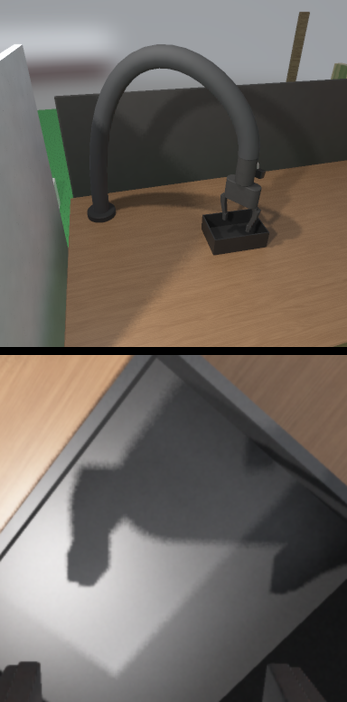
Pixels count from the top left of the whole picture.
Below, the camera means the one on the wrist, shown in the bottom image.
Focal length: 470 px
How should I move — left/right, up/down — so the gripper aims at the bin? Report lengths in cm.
right by 0.8 cm / up by 0.7 cm
